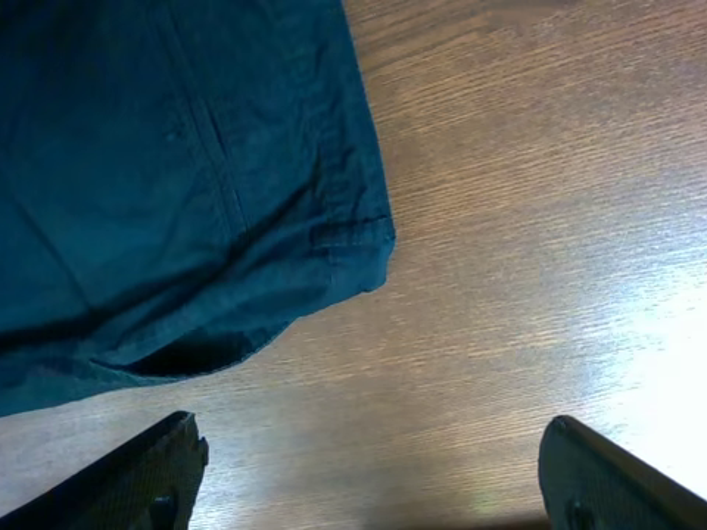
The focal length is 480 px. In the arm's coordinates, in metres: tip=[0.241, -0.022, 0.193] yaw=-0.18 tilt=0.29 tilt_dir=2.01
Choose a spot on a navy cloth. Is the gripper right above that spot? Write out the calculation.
Navy cloth: at (146, 208)
Going straight down, the gripper lands at: (429, 257)
Error right in the image ≈ -0.179 m
Error up in the image ≈ 0.028 m
Image right, in the arm's axes = (cos(yaw), sin(yaw)) = (cos(-0.18), sin(-0.18)) = (0.984, -0.179)
Image up, in the arm's axes = (-sin(yaw), cos(yaw)) = (0.179, 0.984)
Move = error right · image right + error up · image up = -0.179 · (0.984, -0.179) + 0.028 · (0.179, 0.984) = (-0.171, 0.060) m
Goal = tip + move = (0.241, -0.022) + (-0.171, 0.060) = (0.070, 0.038) m
Length of the move = √((-0.171)² + 0.060²) = 0.181 m
Lined up (within 0.02 m)? 0.181 ≥ 0.02, so no
